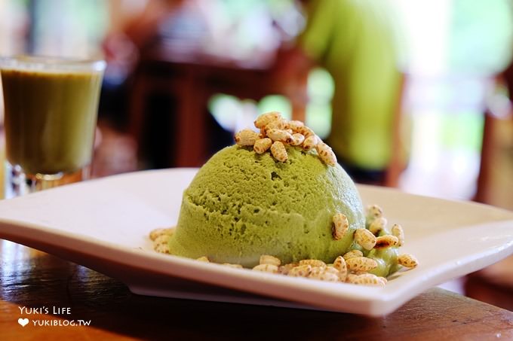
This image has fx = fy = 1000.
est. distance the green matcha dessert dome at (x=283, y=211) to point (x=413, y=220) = 7.7 centimeters
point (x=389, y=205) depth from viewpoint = 39.9 centimeters
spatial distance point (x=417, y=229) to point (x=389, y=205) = 2.5 centimeters
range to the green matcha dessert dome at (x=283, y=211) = 32.7 centimeters
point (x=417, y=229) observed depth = 37.6 centimeters
